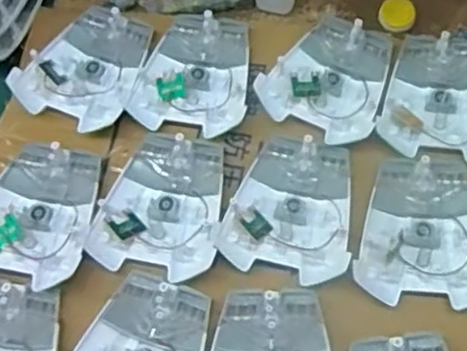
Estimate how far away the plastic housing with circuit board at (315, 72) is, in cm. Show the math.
Edges: (257, 77), (374, 128)
True span: about 10.8 cm
Span in pixels = sqrt((374 - 257)^2 + (128 - 77)^2) = 128 px
Focal length: about 630 px
Depth = focal length * true span / span in pixels = 630 * 10.8 / 128 = 53.2 cm
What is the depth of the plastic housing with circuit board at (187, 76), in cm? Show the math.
Edges: (205, 12), (205, 139)
True span: about 10.8 cm
Span in pixels = 139 - 12 = 127 px
Depth = focal length * true span / span in pixels = 630 * 10.8 / 127 = 53.6 cm
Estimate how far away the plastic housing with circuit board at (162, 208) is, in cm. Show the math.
Edges: (177, 134), (177, 283)
True span: about 11.6 cm
Span in pixels = 283 - 134 = 149 px
Depth = focal length * true span / span in pixels = 630 * 11.6 / 149 = 49.0 cm
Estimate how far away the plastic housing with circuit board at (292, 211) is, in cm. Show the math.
Edges: (306, 135), (305, 287)
True span: about 11.7 cm
Span in pixels = sqrt((306 - 305)^2 + (287 - 135)^2) = 152 px
Depth = focal length * true span / span in pixels = 630 * 11.7 / 152 = 48.5 cm
